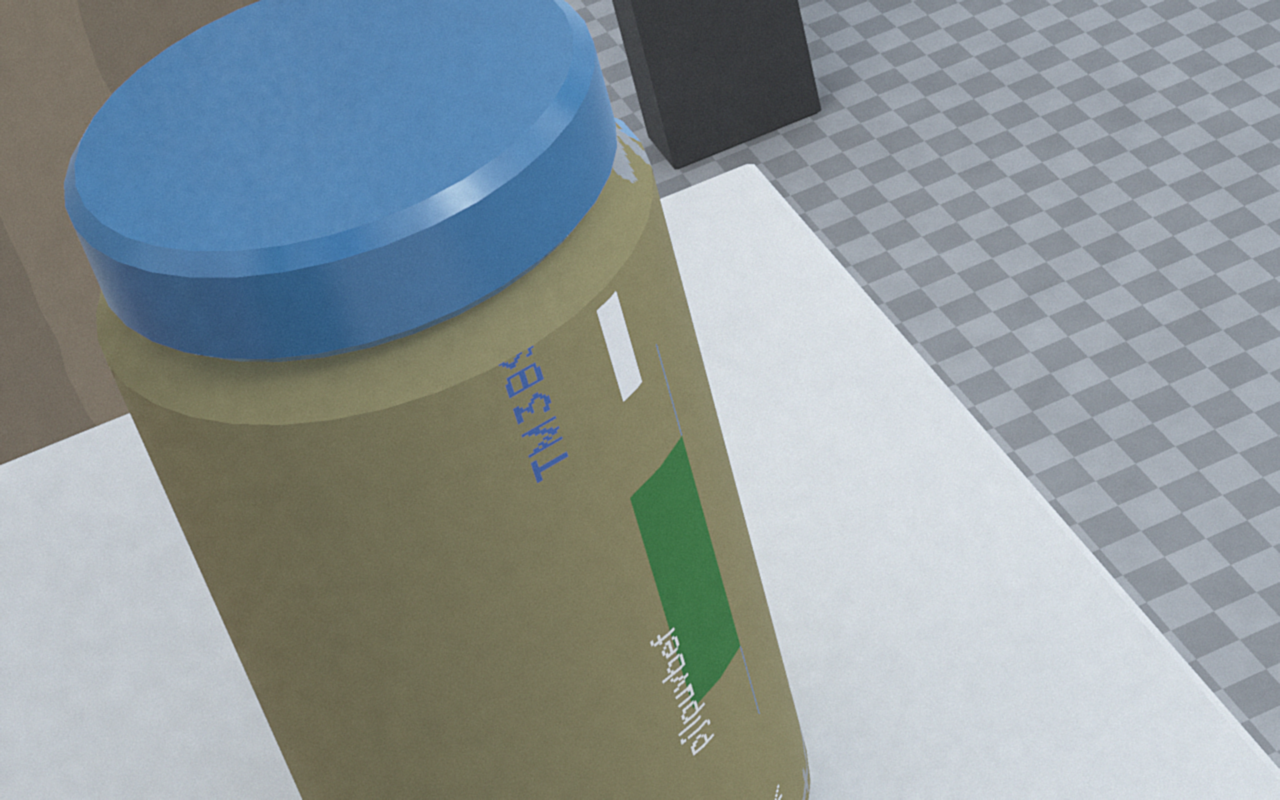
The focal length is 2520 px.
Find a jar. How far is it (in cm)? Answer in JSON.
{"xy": [434, 406], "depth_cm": 27.3}
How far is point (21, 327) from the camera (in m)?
0.719
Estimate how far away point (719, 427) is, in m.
0.320
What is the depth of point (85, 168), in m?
0.287
